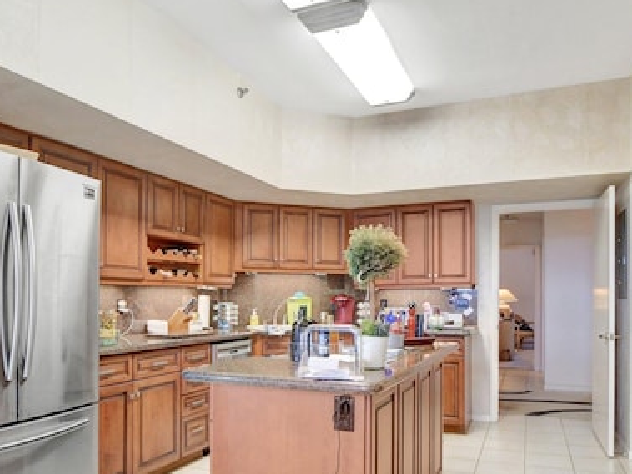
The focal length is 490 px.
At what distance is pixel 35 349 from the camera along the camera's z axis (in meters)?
2.26

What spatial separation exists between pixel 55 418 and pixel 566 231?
6.82m

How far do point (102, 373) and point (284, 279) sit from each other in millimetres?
2799

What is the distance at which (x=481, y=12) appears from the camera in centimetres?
304

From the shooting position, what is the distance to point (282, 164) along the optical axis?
451cm

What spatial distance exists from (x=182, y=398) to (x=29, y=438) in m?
1.38

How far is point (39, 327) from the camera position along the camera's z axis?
228 cm

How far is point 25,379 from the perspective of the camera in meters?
2.20

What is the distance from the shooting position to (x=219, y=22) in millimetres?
3206

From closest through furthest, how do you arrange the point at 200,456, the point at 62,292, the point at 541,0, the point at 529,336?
the point at 62,292, the point at 541,0, the point at 200,456, the point at 529,336

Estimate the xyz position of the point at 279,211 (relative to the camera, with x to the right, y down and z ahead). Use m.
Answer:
(-0.37, -0.25, 5.12)

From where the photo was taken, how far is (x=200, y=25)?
3.26 m

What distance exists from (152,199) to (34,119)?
117 cm

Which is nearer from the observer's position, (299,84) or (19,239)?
(19,239)

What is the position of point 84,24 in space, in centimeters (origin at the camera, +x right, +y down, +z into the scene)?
(-116, -106, 264)

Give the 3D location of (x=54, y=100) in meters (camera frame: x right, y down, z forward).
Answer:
(-1.30, -0.66, 2.59)

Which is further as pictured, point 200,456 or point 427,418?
point 200,456

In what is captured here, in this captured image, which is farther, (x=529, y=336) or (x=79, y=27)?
(x=529, y=336)

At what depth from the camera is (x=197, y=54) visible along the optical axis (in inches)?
136

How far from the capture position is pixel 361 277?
2451mm

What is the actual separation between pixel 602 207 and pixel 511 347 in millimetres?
6015

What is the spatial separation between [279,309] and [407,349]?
2760 mm

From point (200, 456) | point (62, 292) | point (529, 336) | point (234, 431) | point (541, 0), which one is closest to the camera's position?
point (234, 431)
